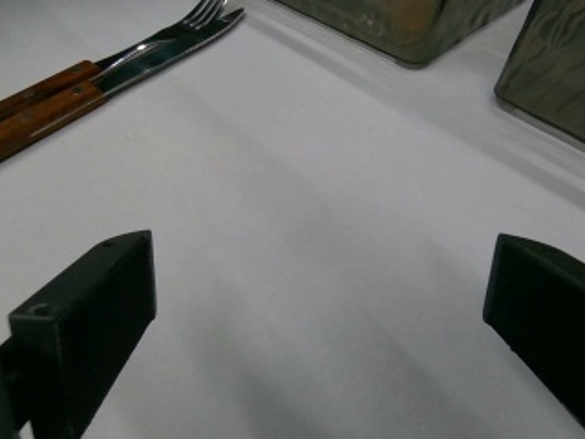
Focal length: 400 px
What distance separates pixel (468, 235) from the camera? A rough figure will do. Answer in a sentence. I'd say 15 centimeters.
What distance separates pixel (251, 275) from the camera? A rough figure will do. Answer in a sentence. I'd say 14 centimeters.
What distance separates pixel (136, 412) from the camera? A rough figure will do. Answer in a sentence. I'd say 12 centimeters.
